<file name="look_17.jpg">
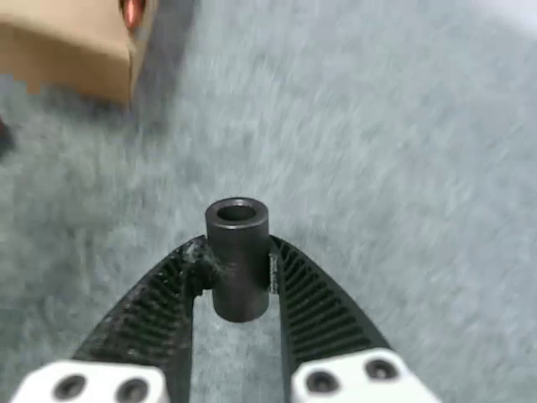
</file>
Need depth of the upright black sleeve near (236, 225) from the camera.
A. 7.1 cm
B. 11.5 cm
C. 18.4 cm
B
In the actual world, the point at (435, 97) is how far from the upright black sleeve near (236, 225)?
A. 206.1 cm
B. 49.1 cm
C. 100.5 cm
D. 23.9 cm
D
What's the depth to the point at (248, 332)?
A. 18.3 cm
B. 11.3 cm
A
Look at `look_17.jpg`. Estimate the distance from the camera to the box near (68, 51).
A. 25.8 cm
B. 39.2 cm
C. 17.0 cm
C
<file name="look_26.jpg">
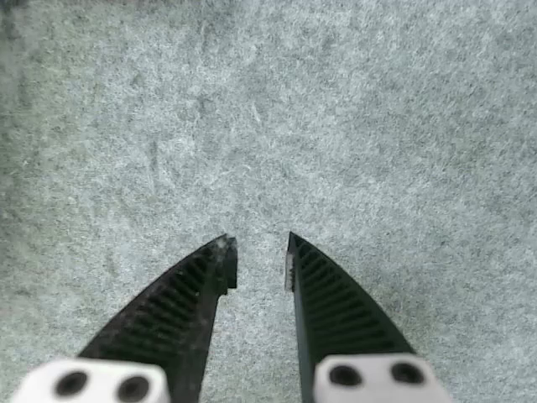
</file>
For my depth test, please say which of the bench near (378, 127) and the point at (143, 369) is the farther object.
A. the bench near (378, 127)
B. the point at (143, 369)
A
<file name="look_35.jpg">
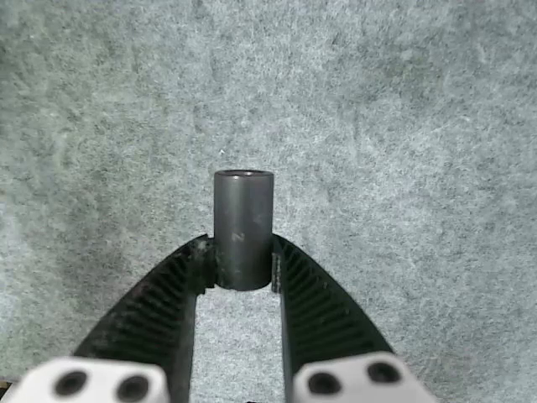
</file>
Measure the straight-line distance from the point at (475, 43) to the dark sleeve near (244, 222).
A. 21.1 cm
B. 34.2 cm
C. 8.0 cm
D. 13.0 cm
D
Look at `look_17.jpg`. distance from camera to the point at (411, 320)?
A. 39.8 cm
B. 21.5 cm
B
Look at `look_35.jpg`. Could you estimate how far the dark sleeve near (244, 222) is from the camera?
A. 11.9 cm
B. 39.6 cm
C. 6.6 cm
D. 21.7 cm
A
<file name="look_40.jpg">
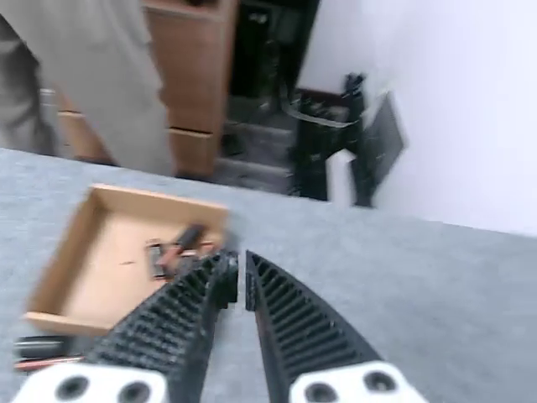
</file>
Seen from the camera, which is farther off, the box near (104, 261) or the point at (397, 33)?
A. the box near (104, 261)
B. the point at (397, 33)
B
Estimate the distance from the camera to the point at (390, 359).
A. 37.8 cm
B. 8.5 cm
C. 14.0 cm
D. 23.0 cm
A
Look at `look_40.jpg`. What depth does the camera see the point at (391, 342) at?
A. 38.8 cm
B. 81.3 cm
A
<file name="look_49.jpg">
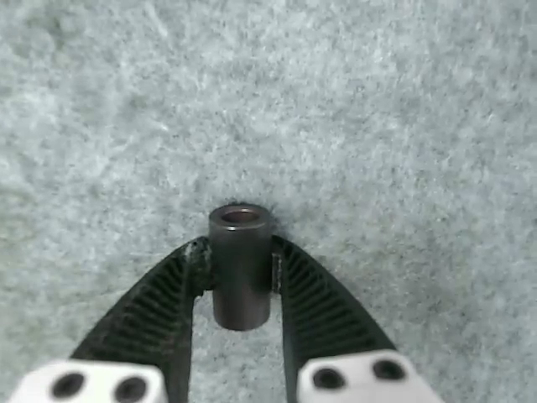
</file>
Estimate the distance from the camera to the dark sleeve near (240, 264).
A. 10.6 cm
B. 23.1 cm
A
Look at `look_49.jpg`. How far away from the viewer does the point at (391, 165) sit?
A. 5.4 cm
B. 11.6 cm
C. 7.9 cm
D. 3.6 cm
B
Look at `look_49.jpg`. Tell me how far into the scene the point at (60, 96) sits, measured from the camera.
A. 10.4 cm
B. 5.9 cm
A
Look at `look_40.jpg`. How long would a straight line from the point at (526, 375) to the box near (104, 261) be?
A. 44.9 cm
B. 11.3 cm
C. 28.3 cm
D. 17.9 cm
A
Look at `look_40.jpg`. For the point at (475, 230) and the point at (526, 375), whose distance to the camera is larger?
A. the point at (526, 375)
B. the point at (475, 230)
B
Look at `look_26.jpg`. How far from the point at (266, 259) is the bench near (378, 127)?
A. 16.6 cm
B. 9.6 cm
B
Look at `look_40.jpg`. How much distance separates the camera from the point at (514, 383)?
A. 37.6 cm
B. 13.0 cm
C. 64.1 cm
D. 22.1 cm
A
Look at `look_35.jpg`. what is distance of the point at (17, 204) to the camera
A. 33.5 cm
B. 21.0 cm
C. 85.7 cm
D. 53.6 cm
B
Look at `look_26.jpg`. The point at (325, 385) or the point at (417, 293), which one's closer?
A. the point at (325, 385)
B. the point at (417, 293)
A
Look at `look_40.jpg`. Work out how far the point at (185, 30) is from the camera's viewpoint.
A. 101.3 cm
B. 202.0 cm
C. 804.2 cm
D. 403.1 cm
A
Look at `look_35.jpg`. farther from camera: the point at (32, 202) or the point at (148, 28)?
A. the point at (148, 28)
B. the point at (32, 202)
B
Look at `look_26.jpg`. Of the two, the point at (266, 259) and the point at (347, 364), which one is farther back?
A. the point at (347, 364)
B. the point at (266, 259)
B
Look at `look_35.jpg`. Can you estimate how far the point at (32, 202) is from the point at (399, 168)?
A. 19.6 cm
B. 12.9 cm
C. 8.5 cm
A
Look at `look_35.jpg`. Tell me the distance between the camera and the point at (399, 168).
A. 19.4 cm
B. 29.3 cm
A
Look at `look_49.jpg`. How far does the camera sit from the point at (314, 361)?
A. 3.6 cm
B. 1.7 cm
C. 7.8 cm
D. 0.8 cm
C
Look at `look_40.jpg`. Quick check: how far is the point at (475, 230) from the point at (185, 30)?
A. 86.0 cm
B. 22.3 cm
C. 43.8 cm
A
